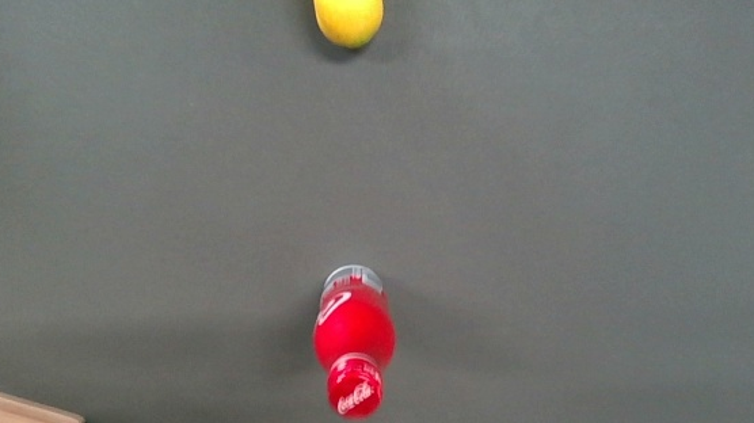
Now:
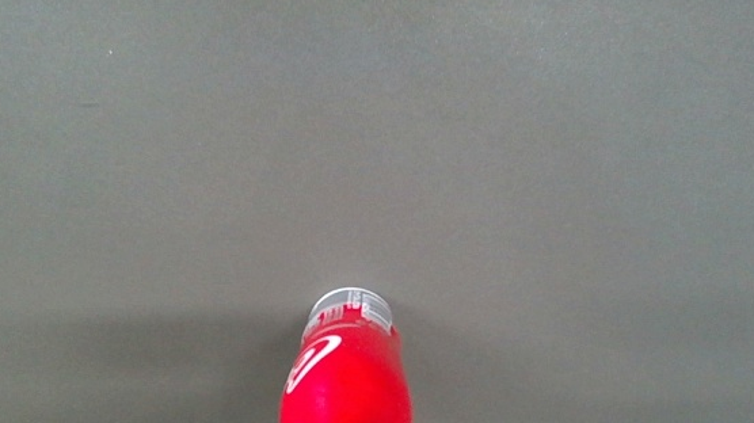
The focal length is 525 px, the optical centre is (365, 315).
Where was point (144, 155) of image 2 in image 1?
[211, 174]
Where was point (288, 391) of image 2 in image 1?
[319, 323]
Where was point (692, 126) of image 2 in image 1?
[588, 158]
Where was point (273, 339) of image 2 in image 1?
[297, 304]
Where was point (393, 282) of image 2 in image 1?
[382, 264]
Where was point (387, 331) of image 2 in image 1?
[379, 292]
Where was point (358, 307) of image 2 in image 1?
[360, 277]
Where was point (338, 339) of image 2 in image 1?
[349, 294]
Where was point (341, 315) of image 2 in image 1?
[348, 281]
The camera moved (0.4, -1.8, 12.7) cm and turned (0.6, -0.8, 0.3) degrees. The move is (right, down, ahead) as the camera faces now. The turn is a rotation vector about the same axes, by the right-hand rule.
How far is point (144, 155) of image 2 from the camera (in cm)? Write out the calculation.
Same point in image 1: (211, 174)
Lens distortion: small
With the camera's turn undone = (211, 174) rotated by (-0.6, 0.8, -0.3) degrees = (219, 181)
Parallax in x = 219 - 144 = 75 px
Pixels from centre = 219 - 365 = -146 px
Depth = (focal length * move right - pixels from centre * move ahead) / parallax = (525 * 0.4 - (-146) * 12.7) / 75 = (210 - (-1854.2)) / 75 = 2064.2 / 75 = 27.5 cm
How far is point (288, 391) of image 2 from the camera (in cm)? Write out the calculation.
Same point in image 1: (319, 323)
Lens distortion: small
With the camera's turn undone = (319, 323) rotated by (-0.6, 0.8, -0.3) degrees = (326, 329)
Parallax in y = 329 - 391 = -62 px
Pixels from centre = 329 - 315 = 14 px
Depth = (focal length * move down - pixels from centre * move ahead) / parallax = (525 * (-1.8) - 14 * 12.7) / (-62) = (-945 - 177.8) / (-62) = -1122.8 / (-62) = 18.1 cm
